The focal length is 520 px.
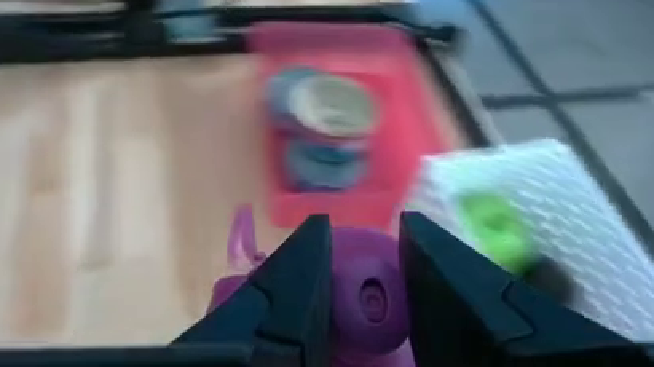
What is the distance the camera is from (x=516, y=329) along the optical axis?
0.063 m

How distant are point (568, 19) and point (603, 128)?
77.1cm

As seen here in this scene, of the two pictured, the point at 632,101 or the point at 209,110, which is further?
the point at 632,101

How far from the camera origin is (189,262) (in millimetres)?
477

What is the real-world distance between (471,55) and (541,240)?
1849 millimetres

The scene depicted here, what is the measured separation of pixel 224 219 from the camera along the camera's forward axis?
0.511 metres

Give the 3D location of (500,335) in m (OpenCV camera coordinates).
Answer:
(0.020, 0.018, 0.062)

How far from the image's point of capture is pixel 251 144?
1.882ft

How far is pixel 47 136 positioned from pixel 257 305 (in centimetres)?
54.8

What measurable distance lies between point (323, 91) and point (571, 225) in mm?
269

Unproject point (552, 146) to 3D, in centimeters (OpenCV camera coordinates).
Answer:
(20.7, -3.5, 47.4)

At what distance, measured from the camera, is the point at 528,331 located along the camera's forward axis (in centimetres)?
6.3

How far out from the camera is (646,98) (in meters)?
2.226

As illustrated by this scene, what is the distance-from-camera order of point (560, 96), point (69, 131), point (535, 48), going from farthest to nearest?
point (535, 48) > point (560, 96) > point (69, 131)

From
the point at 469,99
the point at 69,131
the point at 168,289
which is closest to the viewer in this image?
the point at 168,289

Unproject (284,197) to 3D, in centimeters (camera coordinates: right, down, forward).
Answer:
(-3.8, 1.1, 46.6)

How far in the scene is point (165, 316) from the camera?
444mm

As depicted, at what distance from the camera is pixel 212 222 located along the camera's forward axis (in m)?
0.507

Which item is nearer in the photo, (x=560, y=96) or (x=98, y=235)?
(x=98, y=235)

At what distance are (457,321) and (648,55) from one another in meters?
2.887

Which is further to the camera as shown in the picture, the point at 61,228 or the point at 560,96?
the point at 560,96

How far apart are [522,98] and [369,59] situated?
1597 mm

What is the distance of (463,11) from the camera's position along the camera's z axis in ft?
7.929
